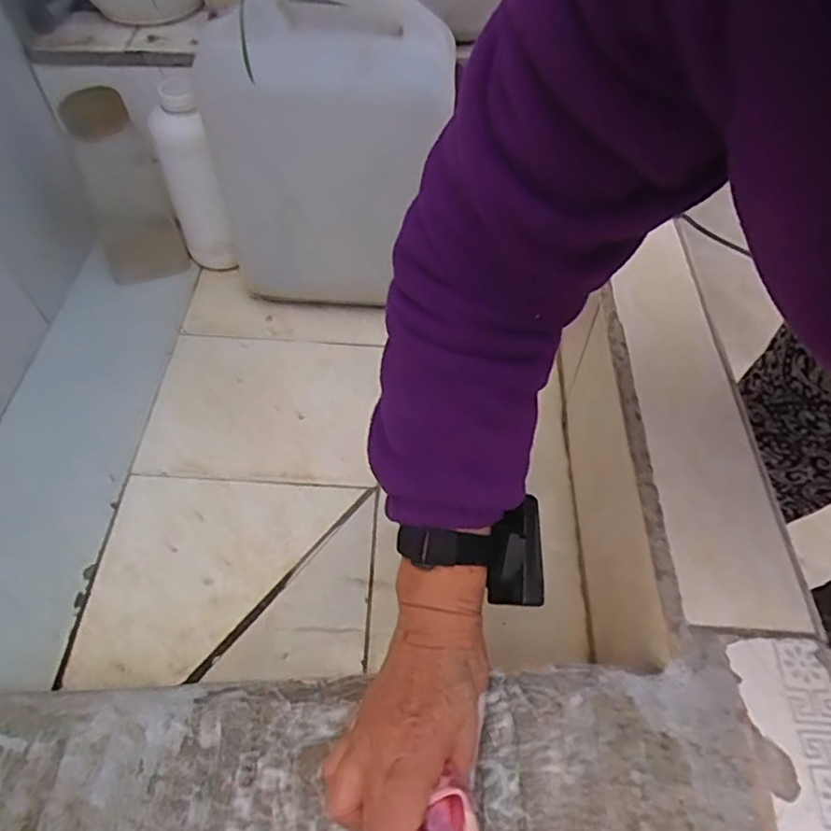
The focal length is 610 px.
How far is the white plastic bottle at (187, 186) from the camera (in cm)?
73.3
